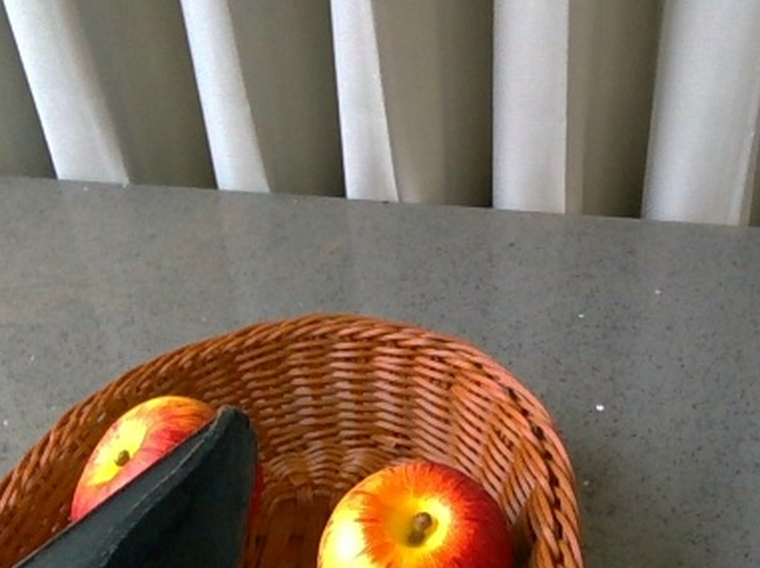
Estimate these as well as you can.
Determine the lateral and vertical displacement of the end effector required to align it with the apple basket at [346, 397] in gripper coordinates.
left: 88 millimeters; down: 198 millimeters

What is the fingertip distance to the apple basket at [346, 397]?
roughly 331 millimeters

